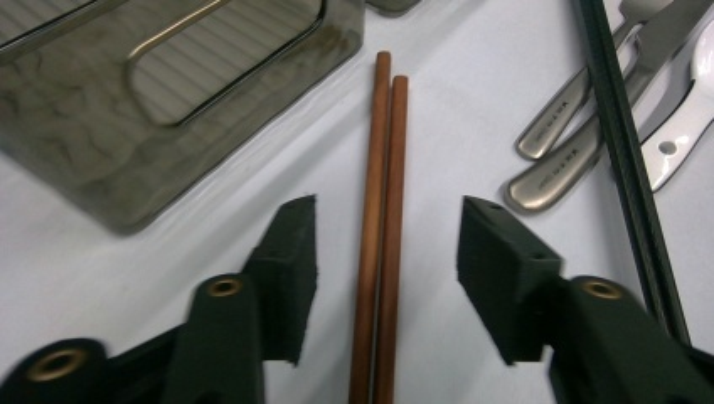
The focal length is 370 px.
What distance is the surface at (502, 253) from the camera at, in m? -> Maybe 0.08 m.
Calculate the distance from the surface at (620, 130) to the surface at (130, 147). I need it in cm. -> Close to 19 cm.
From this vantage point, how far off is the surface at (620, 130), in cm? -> Roughly 16 cm.
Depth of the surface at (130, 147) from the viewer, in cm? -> About 12 cm.
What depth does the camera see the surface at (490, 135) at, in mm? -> Looks like 168 mm.
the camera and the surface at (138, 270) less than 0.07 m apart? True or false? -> false
